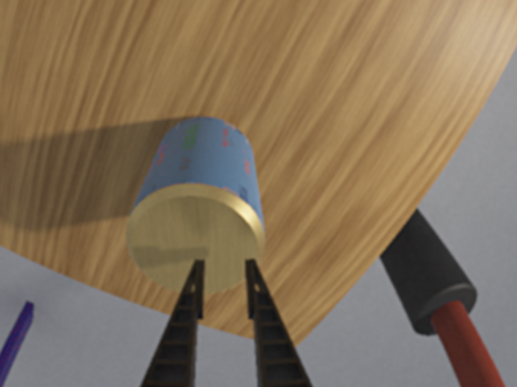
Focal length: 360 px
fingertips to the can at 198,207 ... 3.0cm.
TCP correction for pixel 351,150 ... 10.1cm to the right, 0.3cm up.
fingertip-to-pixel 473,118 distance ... 25.0cm.
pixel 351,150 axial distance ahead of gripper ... 12.3cm.
